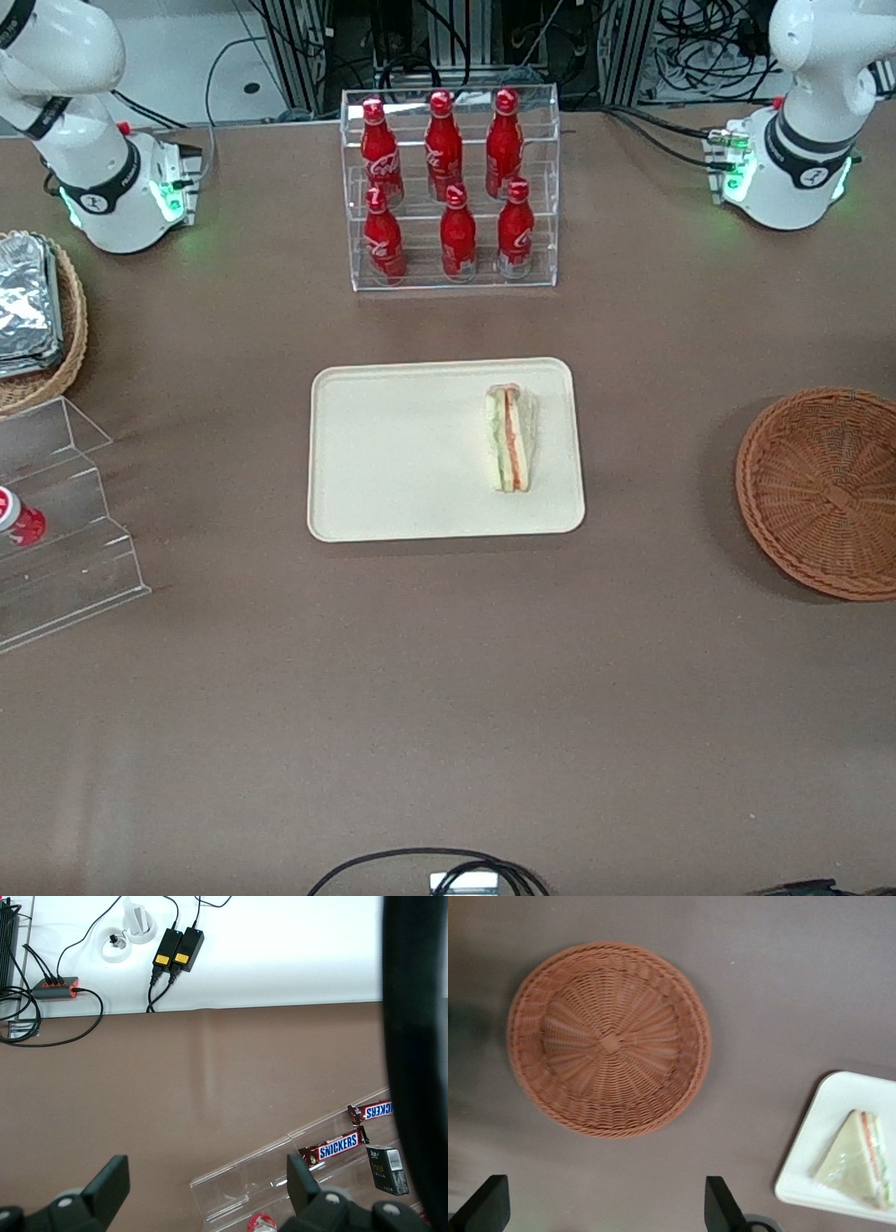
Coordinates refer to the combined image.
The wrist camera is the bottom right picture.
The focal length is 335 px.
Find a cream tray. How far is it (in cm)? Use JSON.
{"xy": [838, 1112], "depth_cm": 55.4}
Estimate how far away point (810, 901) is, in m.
0.448
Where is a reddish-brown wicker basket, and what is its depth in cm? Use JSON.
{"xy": [608, 1039], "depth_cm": 51.4}
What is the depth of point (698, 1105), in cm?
56.7
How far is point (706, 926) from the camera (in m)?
0.466
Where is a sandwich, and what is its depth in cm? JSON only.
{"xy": [860, 1160], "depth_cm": 58.3}
